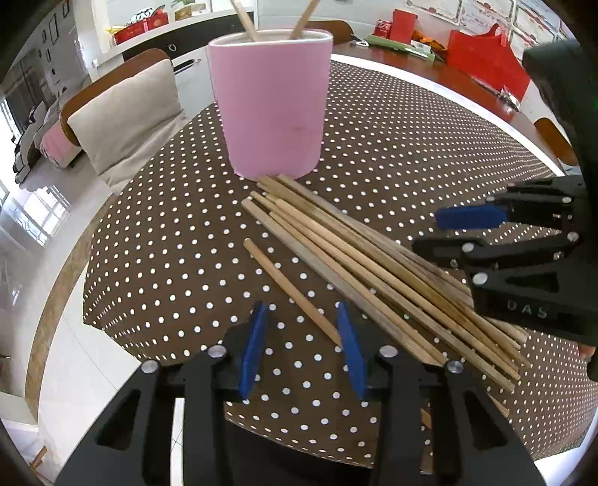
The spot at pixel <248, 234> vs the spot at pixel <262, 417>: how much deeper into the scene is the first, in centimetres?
Close to 5.0 cm.
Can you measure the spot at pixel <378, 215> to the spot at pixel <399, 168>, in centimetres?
Around 6.5 cm.
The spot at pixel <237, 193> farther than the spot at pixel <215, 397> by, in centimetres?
It's 11.3 cm farther away.
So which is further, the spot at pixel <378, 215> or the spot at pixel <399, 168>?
The spot at pixel <399, 168> is further away.
